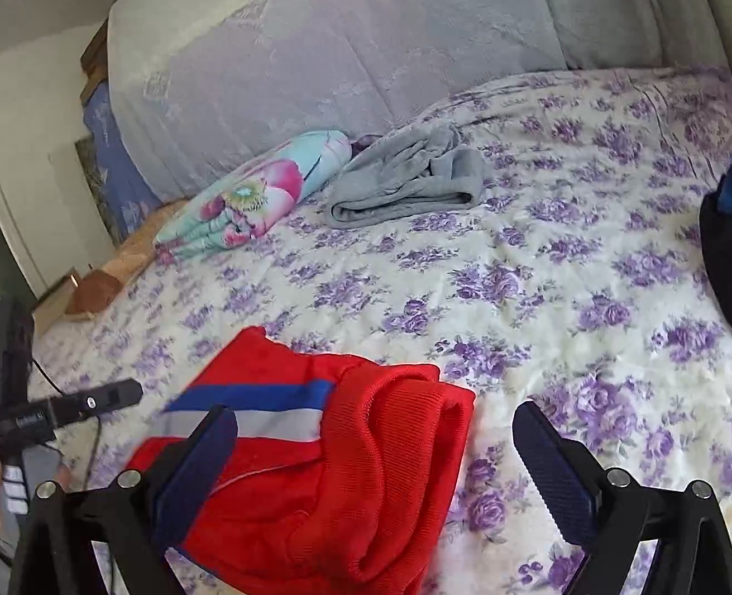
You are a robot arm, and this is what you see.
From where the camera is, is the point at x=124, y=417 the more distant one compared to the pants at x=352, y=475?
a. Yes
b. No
a
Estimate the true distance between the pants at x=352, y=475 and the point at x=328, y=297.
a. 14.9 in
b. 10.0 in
b
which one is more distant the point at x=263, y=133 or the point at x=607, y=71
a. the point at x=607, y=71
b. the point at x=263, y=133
b
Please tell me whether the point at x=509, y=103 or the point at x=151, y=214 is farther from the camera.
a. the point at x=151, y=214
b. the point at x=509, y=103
a
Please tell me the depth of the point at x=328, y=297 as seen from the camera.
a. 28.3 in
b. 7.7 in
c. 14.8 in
c
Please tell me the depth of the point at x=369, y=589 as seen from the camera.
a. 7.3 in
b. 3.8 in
b
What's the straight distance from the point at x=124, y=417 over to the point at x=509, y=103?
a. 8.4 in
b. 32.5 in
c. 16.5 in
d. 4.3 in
b
